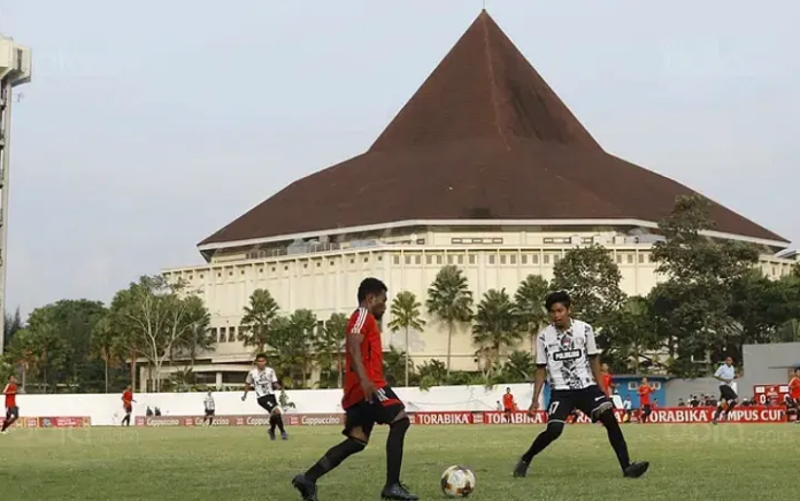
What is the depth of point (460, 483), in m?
10.80
